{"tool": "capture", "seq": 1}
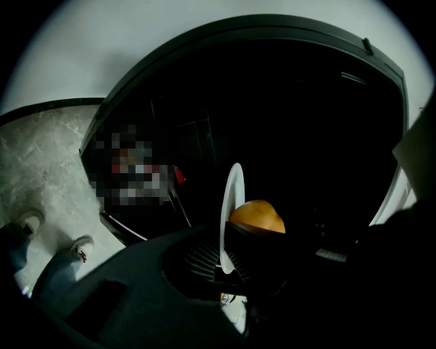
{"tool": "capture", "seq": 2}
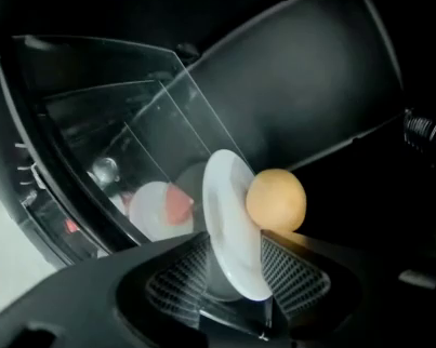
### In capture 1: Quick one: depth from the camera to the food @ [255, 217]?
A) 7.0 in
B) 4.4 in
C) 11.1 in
B) 4.4 in

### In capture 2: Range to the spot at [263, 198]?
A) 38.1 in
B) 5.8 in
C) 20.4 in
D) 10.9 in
B) 5.8 in

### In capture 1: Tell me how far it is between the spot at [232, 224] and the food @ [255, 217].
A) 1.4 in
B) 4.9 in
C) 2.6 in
A) 1.4 in

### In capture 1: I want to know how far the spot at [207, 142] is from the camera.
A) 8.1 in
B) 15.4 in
B) 15.4 in

